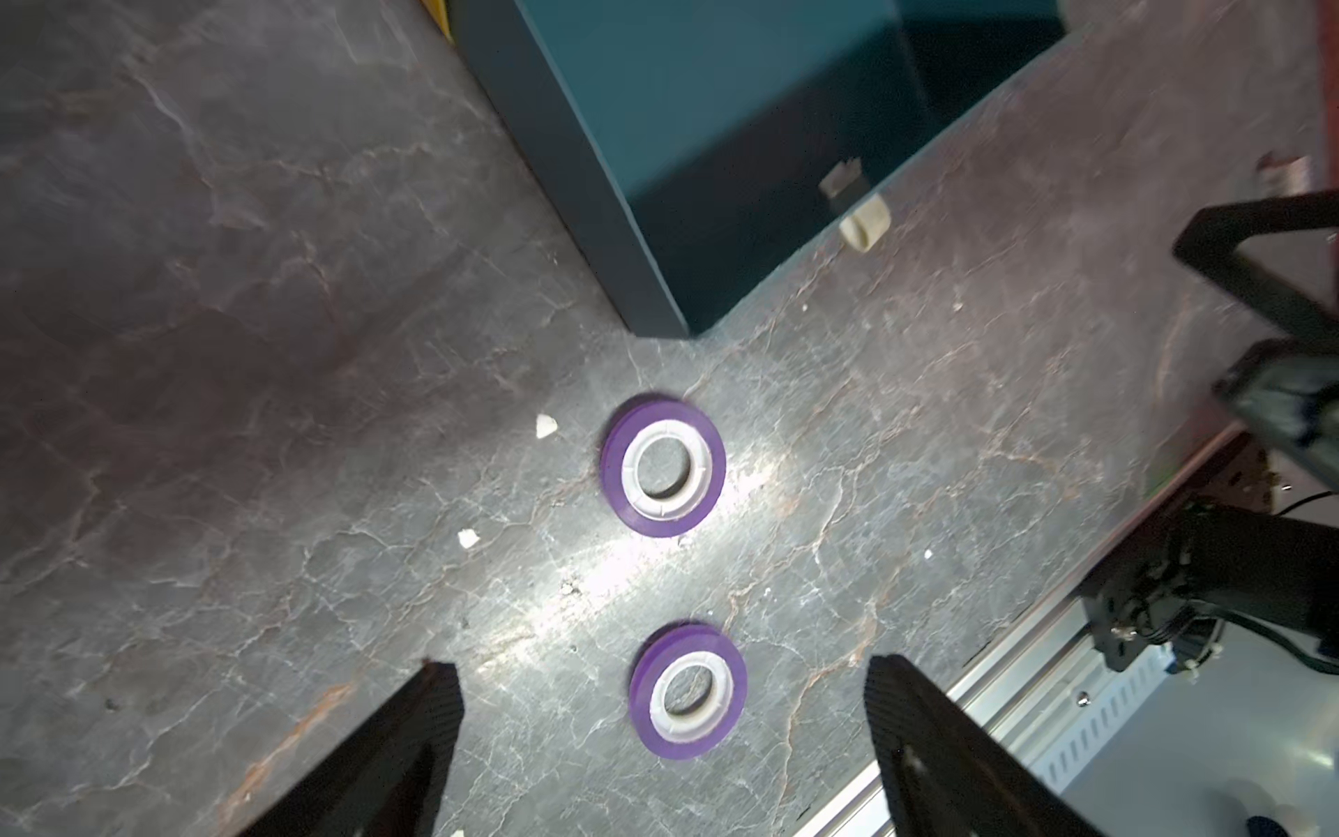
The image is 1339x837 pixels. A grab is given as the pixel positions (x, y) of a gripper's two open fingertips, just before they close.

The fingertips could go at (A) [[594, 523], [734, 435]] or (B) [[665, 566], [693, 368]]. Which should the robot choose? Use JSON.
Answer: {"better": "A", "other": "blocked"}

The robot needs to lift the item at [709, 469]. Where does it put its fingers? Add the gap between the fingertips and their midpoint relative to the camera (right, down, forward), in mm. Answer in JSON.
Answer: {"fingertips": [[594, 549], [728, 391]], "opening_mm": 84, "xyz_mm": [0, 21, 199]}

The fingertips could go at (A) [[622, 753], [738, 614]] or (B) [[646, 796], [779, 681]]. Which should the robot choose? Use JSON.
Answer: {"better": "A", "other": "slips"}

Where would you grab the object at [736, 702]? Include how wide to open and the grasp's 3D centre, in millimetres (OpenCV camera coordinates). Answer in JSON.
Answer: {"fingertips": [[616, 749], [754, 633]], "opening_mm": 77, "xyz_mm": [11, 116, 213]}

